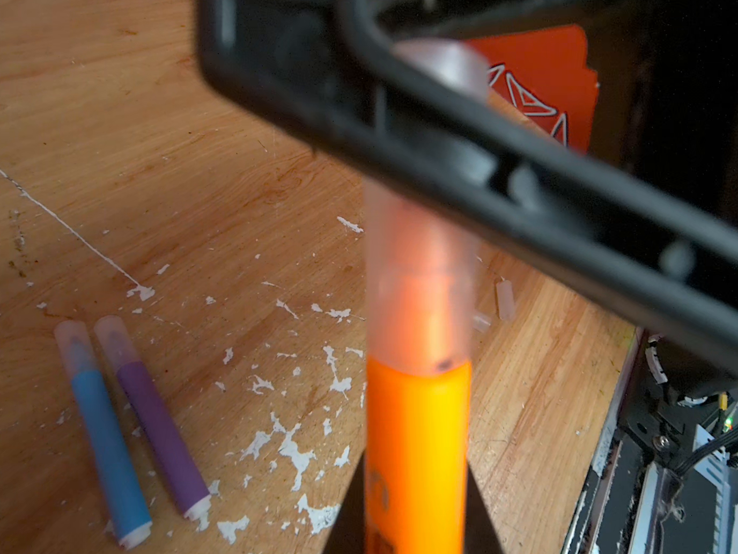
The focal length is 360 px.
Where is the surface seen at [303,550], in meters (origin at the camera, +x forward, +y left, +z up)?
(0.235, 0.038, -0.155)

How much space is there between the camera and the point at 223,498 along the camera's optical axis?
0.783ft

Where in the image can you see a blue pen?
[109,438]

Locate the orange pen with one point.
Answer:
(419, 451)

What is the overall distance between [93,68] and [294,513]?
0.422 meters

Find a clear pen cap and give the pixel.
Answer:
[419, 293]

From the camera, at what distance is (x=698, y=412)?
1.128ft

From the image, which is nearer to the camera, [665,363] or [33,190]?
[33,190]

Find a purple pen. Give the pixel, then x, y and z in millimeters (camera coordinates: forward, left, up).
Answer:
[160, 428], at (239, 124, -85)

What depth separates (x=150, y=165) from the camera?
1.114 ft

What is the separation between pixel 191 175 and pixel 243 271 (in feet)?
0.346

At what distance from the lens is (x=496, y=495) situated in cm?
27.2

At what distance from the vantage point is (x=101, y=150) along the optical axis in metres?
0.335

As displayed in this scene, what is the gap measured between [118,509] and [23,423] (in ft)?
0.254

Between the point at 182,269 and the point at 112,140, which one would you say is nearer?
the point at 182,269

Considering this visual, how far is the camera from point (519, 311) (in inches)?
14.05

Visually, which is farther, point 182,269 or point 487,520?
point 182,269

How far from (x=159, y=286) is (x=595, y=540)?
38.2 cm

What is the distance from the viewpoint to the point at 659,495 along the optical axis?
0.299 m

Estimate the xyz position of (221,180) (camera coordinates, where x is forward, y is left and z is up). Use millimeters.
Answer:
(350, 135, 86)

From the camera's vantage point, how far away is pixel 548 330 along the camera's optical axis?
1.160 feet
